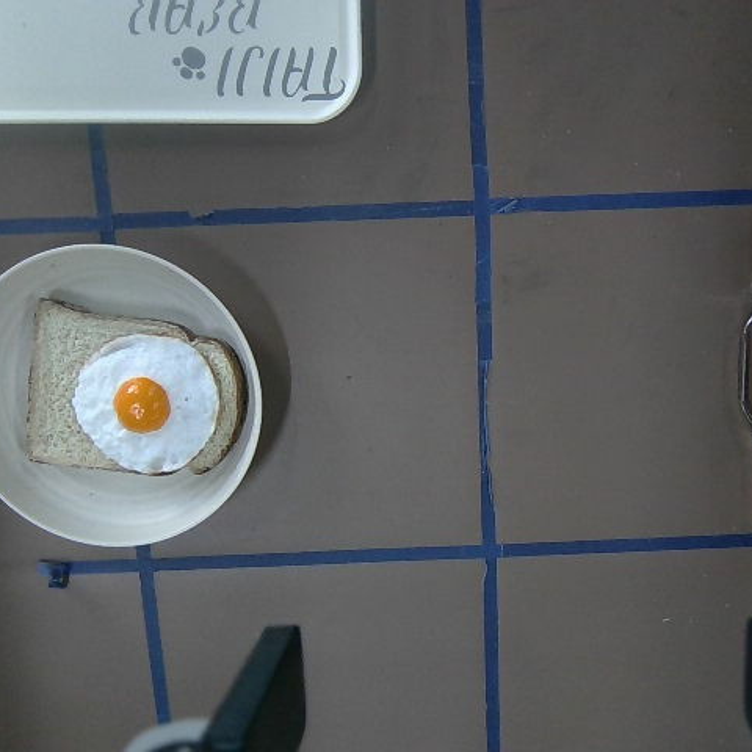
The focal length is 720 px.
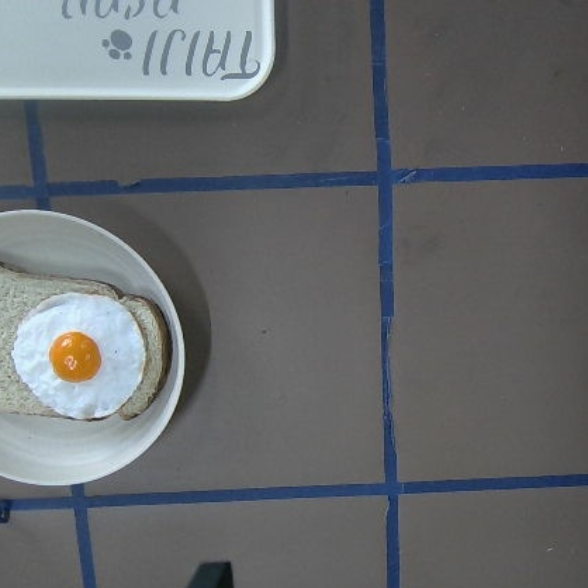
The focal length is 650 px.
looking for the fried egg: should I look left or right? left
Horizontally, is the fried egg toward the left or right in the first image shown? left
